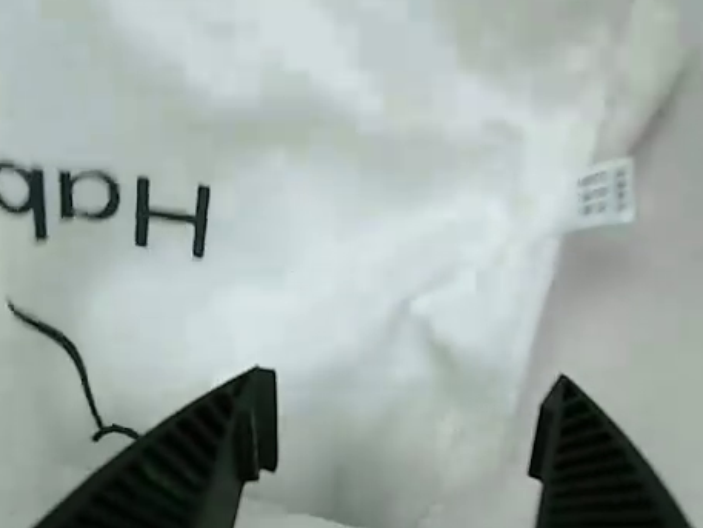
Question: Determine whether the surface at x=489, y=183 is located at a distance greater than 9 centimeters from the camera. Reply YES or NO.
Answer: YES

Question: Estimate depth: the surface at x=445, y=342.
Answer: roughly 19.8 centimeters

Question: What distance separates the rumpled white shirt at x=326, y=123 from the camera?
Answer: roughly 18.3 centimeters

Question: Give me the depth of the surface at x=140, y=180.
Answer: roughly 19.1 centimeters

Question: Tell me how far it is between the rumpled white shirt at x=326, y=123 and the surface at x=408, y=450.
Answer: roughly 9.9 centimeters

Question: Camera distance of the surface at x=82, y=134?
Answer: roughly 18.8 centimeters

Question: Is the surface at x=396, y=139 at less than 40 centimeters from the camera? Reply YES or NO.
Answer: YES

